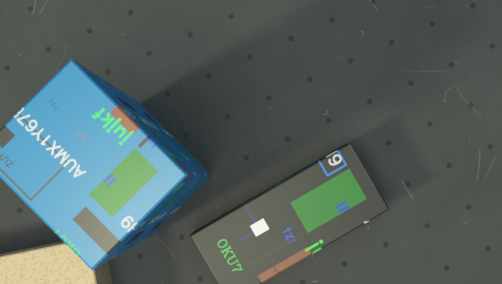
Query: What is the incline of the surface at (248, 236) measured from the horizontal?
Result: 0 deg
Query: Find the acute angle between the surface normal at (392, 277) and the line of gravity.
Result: 0 deg
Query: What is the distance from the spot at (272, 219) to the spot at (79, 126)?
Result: 157mm
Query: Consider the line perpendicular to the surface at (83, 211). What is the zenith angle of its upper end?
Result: 0 deg
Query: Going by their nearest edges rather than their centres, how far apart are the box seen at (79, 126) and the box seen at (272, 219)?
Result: 16mm
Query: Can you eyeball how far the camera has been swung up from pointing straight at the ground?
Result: 3 deg
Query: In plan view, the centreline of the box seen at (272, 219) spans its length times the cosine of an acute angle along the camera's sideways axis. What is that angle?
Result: 30 deg
